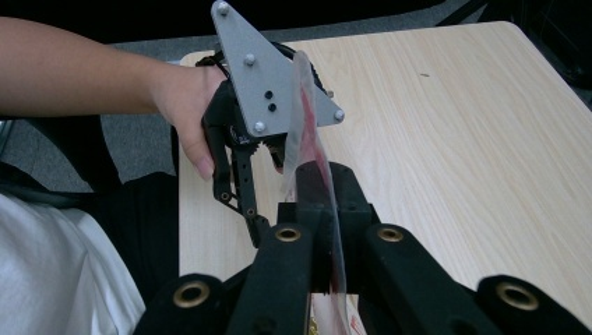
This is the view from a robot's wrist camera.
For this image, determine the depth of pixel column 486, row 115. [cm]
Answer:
43.8 centimeters.
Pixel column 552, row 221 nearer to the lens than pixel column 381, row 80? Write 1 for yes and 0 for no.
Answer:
1
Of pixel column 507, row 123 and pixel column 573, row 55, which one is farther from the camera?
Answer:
Pixel column 573, row 55.
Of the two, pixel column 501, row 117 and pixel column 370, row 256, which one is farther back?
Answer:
Pixel column 501, row 117.
